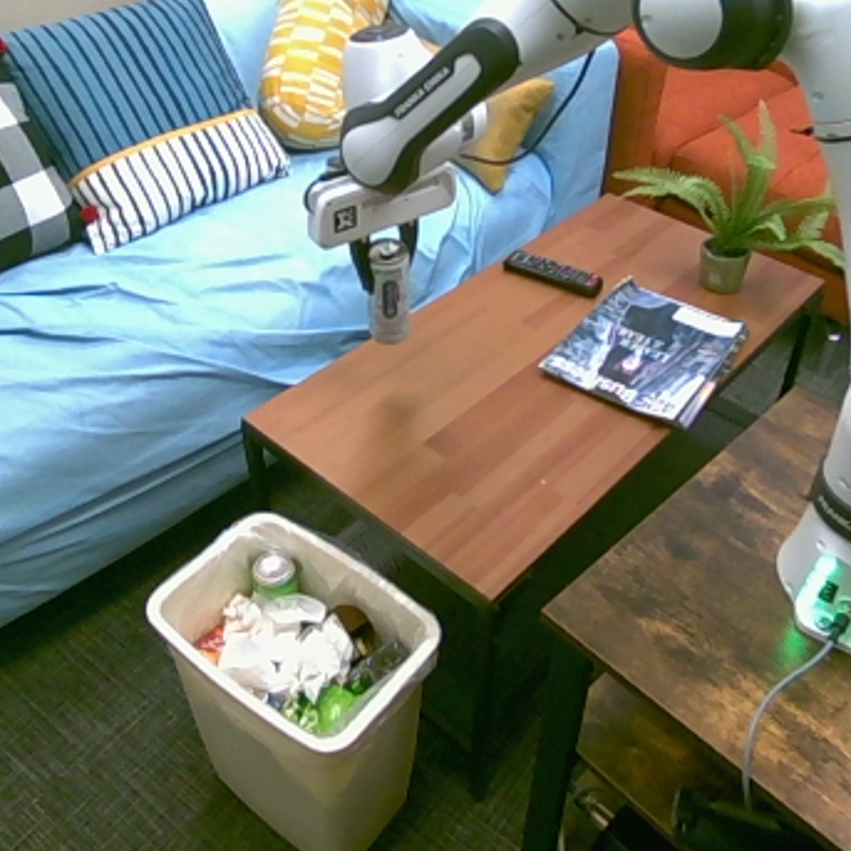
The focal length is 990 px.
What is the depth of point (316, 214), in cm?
117.6
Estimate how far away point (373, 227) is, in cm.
122.3
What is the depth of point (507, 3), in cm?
89.6
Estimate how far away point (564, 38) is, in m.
0.892
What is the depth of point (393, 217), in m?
1.232
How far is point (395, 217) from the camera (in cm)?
123.5
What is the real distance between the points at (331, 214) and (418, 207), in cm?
12.5
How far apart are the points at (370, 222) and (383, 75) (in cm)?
20.0
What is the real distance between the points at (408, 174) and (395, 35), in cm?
17.3
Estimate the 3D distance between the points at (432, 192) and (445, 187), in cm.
1.8
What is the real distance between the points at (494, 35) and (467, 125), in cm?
18.3
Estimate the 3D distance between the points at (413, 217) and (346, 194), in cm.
11.2
